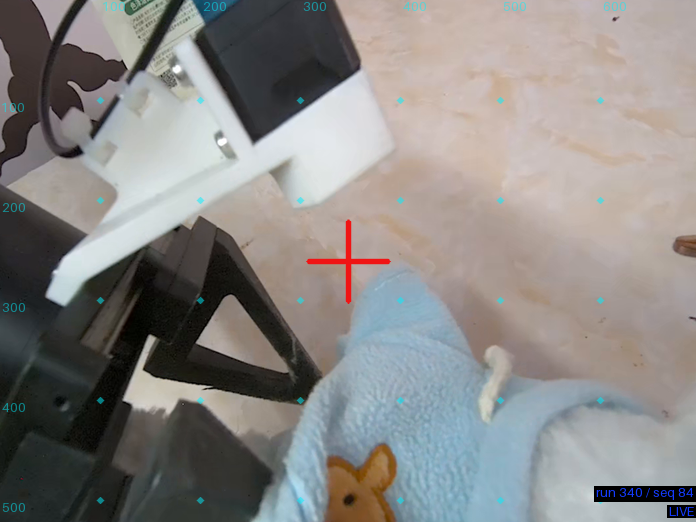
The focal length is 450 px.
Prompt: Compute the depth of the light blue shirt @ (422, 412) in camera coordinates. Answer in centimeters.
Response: 11.6 centimeters

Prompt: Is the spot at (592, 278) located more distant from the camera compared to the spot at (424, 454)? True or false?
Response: true

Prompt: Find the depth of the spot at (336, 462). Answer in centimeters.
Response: 10.2 centimeters

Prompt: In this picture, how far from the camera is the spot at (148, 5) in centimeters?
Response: 40.3 centimeters

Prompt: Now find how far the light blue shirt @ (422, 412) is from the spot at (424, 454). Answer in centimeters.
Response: 1.0 centimeters

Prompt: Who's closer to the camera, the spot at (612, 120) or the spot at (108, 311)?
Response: the spot at (108, 311)

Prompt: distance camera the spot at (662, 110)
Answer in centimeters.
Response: 37.3 centimeters

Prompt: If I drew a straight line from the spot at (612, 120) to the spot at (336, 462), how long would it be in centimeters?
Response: 36.8 centimeters

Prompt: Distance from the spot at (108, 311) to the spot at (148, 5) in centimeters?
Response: 39.2 centimeters

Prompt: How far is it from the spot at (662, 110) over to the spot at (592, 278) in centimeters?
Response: 16.7 centimeters

